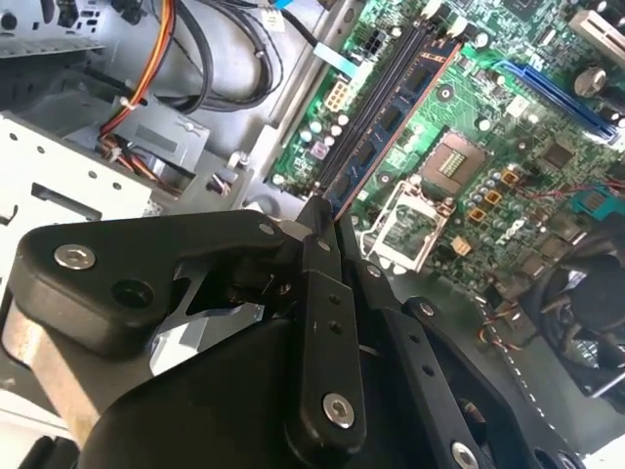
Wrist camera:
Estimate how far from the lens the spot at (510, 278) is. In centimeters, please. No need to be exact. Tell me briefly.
The camera sees the spot at (510, 278) at a depth of 34 centimeters.
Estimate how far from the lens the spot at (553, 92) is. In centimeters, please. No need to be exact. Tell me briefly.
The camera sees the spot at (553, 92) at a depth of 27 centimeters.
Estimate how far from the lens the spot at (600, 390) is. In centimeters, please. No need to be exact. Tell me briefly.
The camera sees the spot at (600, 390) at a depth of 22 centimeters.
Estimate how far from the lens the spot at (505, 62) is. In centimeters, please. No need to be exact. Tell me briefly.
The camera sees the spot at (505, 62) at a depth of 25 centimeters.
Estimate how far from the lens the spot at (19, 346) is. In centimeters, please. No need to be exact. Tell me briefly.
The camera sees the spot at (19, 346) at a depth of 7 centimeters.
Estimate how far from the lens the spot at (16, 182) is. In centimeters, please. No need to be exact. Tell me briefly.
The camera sees the spot at (16, 182) at a depth of 15 centimeters.
